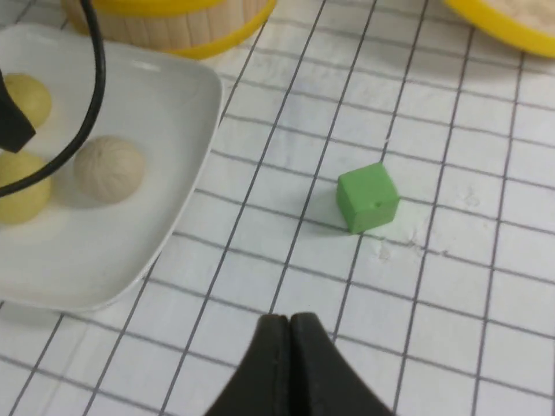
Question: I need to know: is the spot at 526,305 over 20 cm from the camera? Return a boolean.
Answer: True

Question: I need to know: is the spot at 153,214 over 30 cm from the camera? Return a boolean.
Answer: True

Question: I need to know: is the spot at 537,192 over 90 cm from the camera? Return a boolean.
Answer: False

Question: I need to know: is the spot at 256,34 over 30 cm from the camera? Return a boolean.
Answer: True

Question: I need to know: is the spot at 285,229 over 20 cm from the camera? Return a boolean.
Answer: True

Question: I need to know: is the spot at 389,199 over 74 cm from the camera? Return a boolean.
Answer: False

